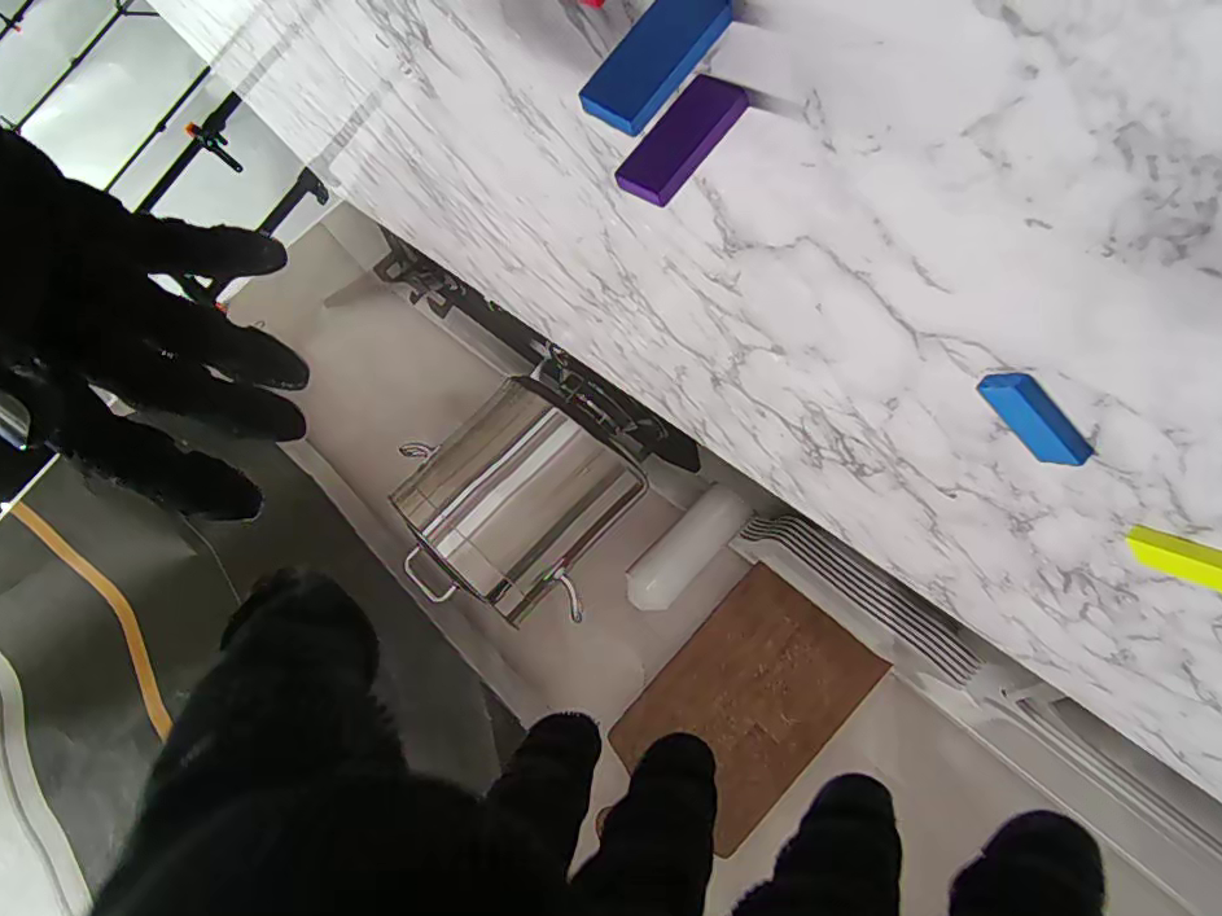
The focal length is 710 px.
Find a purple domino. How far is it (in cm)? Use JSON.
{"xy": [708, 108], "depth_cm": 22.2}
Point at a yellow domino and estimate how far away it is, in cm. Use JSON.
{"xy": [1174, 555], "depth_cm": 26.1}
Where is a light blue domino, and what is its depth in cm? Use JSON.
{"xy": [1014, 393], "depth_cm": 24.7}
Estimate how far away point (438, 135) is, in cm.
47.2
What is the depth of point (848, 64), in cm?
18.3
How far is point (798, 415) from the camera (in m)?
0.456
